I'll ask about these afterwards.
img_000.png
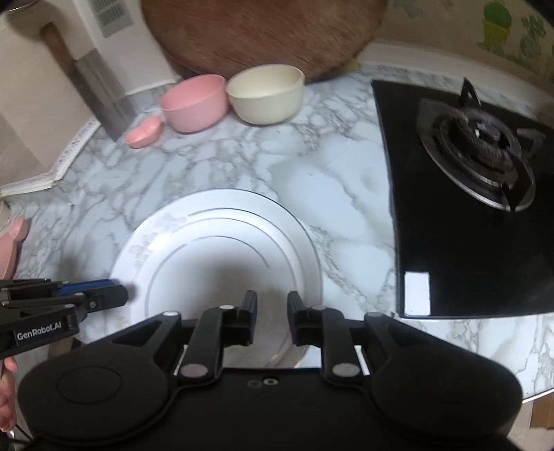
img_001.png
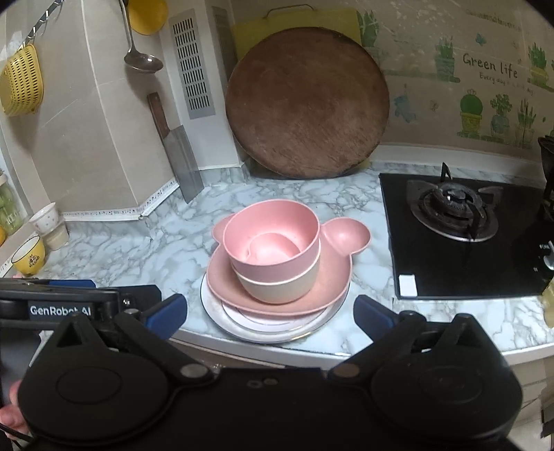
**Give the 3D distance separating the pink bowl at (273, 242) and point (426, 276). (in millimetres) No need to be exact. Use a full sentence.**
The Euclidean distance from the pink bowl at (273, 242) to point (426, 276) measures 227 millimeters.

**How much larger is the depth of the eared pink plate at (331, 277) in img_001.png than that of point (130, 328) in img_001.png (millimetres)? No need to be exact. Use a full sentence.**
Seen from the camera, the eared pink plate at (331, 277) in img_001.png lies further off than point (130, 328) in img_001.png by about 256 millimeters.

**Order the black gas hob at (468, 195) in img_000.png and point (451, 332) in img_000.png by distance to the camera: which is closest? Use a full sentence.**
Between the black gas hob at (468, 195) in img_000.png and point (451, 332) in img_000.png, the one closer to the camera is point (451, 332) in img_000.png.

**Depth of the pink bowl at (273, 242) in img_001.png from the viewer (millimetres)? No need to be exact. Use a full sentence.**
The photo places the pink bowl at (273, 242) in img_001.png at a depth of 331 millimeters.

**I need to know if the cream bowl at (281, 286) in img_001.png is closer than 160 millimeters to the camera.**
No.

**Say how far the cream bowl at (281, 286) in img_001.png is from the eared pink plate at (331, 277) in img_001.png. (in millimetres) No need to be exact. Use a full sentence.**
The distance from the cream bowl at (281, 286) in img_001.png to the eared pink plate at (331, 277) in img_001.png is 86 millimeters.

